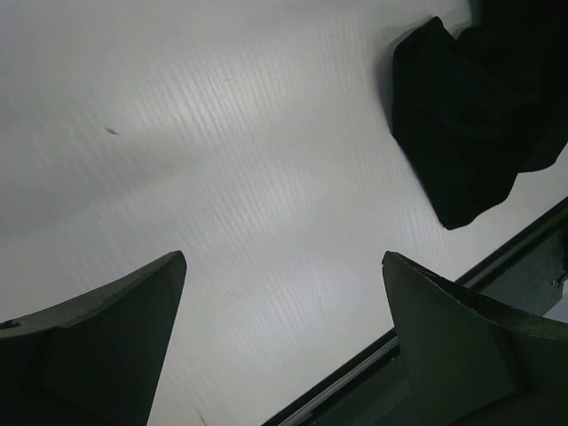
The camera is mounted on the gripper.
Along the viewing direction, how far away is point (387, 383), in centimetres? 37.3 cm
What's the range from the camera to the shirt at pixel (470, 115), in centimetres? 28.4 cm
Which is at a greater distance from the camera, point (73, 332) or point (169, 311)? point (169, 311)
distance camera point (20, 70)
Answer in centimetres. 16.5 cm
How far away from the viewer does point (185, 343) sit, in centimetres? 24.7 cm
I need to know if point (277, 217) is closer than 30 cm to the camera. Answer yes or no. yes
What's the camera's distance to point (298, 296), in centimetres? 28.4 cm
